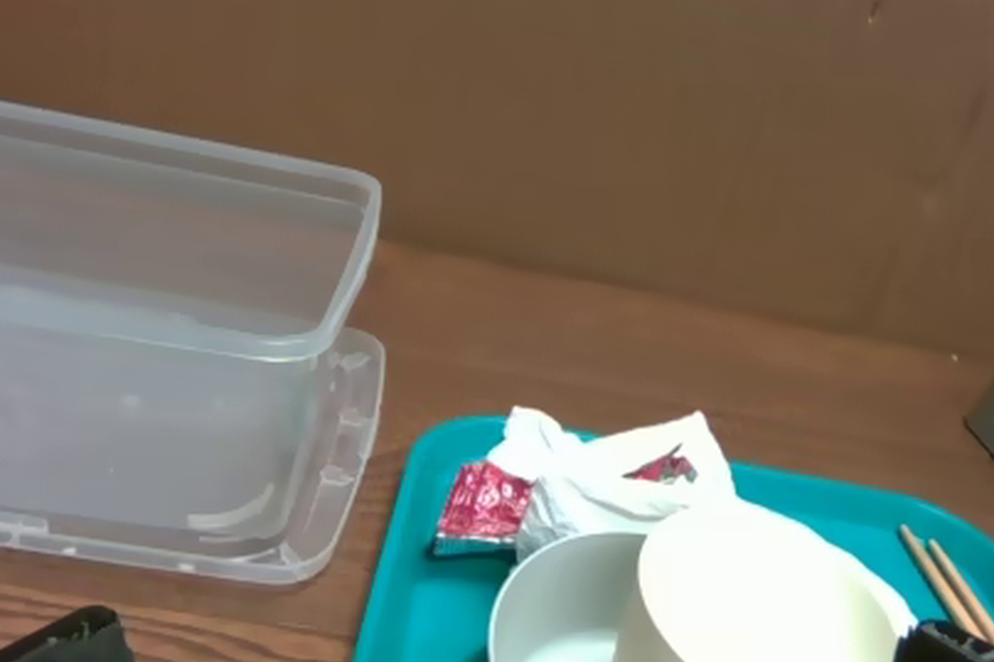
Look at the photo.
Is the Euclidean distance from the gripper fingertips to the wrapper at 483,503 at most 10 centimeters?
No
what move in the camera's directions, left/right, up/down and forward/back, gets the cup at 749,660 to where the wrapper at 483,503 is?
Left: 7.2 centimeters, up: 1.9 centimeters and forward: 12.7 centimeters
